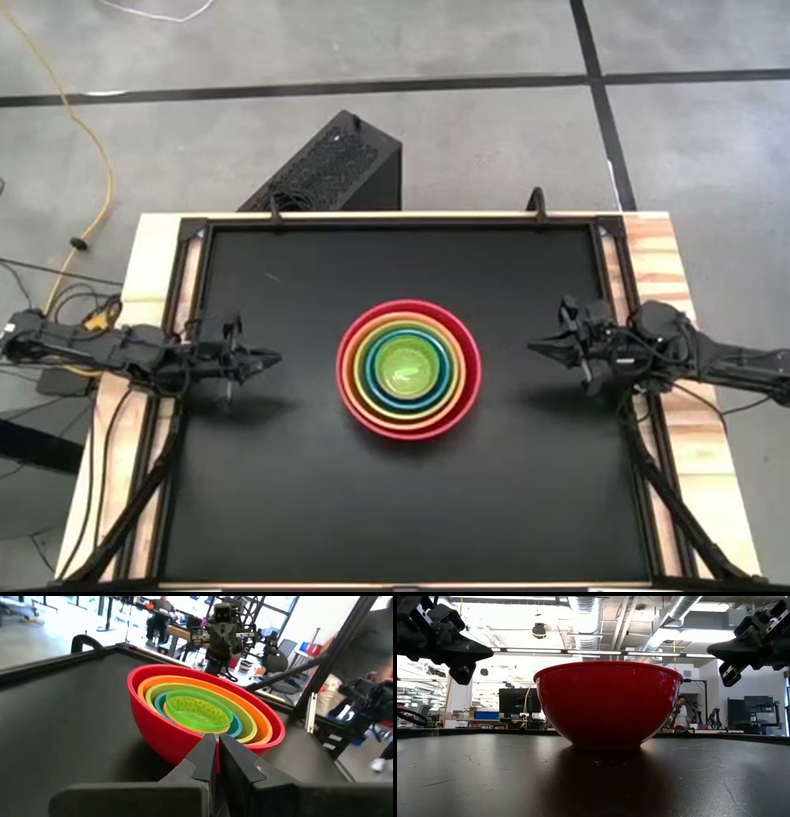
If the jaws kept going straight ahead, would they pass within 5cm of the bright green bowl at [197, 711]?
=> No
